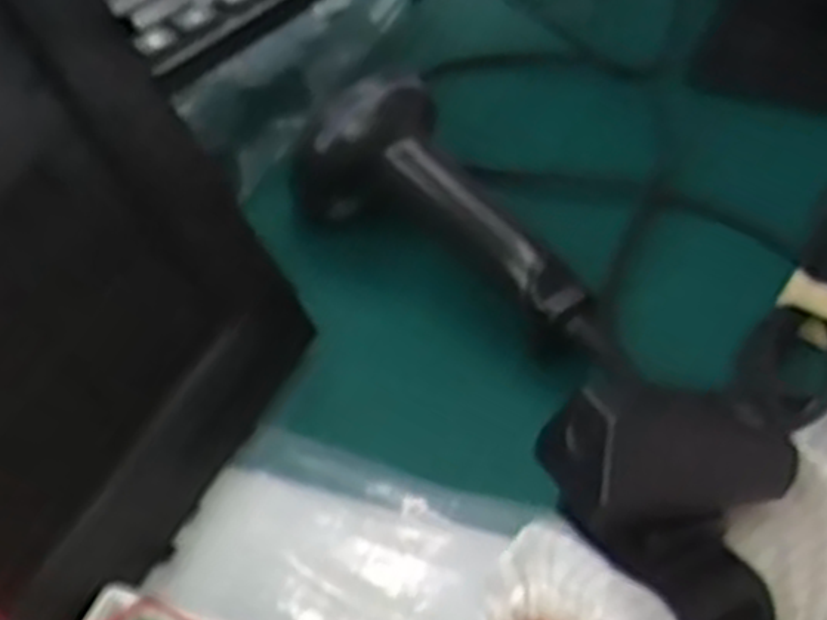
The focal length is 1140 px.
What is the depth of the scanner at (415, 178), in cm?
49.8
